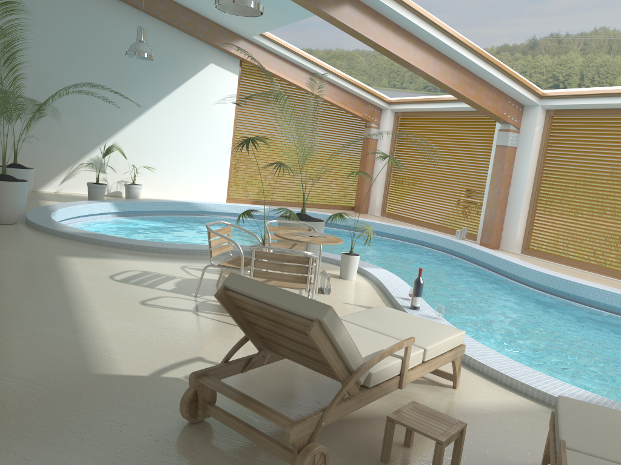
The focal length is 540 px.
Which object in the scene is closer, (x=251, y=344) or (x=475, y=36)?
(x=251, y=344)

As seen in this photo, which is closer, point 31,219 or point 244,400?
point 244,400

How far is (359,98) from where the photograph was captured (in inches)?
591

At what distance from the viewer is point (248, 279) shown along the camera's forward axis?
2.80 metres

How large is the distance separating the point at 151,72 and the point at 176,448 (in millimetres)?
11393

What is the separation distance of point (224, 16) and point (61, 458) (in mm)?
11285

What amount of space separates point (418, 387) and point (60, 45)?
36.6ft

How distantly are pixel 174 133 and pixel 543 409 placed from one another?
11.2m

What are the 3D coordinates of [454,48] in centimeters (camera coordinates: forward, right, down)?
(953, 255, -326)

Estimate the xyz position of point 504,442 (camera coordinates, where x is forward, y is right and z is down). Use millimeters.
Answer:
(3181, 1150, 1243)

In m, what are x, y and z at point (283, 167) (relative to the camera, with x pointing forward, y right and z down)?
(6.41, -0.32, -0.78)

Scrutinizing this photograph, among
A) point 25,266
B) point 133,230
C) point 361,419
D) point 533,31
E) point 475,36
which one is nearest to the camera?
point 361,419

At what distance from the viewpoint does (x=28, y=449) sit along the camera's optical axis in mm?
2553

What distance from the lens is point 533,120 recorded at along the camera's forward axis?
431 inches

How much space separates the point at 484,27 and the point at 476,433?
18455mm

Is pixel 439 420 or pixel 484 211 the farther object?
pixel 484 211

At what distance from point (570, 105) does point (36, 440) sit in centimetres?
1048

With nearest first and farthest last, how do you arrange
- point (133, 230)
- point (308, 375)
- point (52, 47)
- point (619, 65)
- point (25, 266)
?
point (308, 375), point (25, 266), point (133, 230), point (52, 47), point (619, 65)

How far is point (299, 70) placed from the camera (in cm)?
1399

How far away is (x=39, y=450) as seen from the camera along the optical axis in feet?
8.39

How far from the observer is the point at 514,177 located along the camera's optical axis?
11.3 meters

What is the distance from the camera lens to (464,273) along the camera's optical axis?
971 centimetres

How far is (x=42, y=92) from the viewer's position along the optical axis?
1158 centimetres
